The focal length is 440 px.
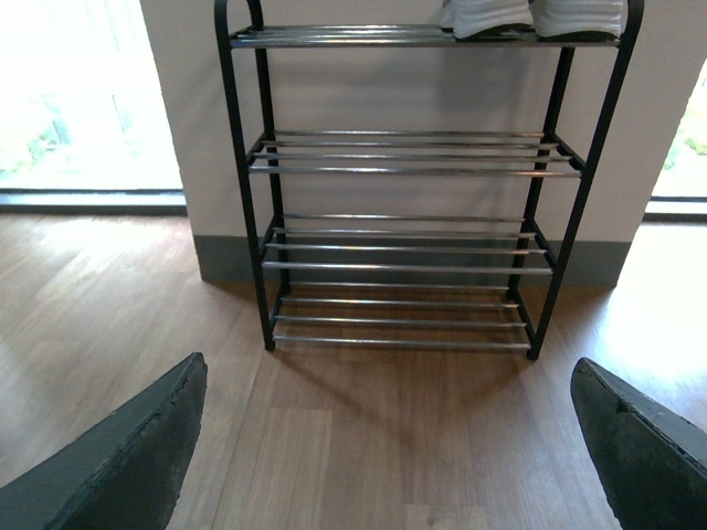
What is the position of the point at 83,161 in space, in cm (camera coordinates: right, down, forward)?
(-85.3, -34.3, 137.5)

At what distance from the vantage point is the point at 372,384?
77.5 cm

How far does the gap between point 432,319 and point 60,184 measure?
1.23m

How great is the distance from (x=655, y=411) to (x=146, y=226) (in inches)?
55.70

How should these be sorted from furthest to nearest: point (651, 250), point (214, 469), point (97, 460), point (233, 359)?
point (651, 250) → point (233, 359) → point (214, 469) → point (97, 460)

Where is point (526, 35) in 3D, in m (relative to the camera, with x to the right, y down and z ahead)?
(0.200, -0.272, 0.506)

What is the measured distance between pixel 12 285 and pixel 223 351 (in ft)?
2.07

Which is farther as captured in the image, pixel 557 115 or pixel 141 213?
pixel 141 213

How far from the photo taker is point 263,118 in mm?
770

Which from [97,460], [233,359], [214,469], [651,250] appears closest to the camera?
[97,460]

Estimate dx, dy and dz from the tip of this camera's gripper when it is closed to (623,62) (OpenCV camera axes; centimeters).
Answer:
(29.7, -25.8, 39.3)

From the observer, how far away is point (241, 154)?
0.60 metres

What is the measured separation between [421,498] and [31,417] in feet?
2.08

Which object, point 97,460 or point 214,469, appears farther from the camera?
point 214,469

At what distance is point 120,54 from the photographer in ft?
3.95

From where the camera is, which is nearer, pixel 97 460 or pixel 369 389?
pixel 97 460

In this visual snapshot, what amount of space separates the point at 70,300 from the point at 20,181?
0.68m

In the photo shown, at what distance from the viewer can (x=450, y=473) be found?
0.63 meters

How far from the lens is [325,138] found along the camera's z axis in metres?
0.78

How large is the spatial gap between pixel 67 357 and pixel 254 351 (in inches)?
14.05

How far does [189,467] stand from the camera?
2.109ft

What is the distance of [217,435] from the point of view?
0.69m

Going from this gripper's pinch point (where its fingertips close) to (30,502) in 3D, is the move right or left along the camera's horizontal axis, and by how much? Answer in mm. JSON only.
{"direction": "left", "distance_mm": 51}

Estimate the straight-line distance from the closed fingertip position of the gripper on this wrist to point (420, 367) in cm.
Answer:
73.5

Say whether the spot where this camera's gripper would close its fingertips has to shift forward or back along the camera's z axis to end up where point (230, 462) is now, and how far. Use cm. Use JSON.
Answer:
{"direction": "forward", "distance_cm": 55.0}

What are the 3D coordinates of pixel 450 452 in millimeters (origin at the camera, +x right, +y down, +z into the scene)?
(145, 274, 660)

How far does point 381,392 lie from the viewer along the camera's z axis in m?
0.76
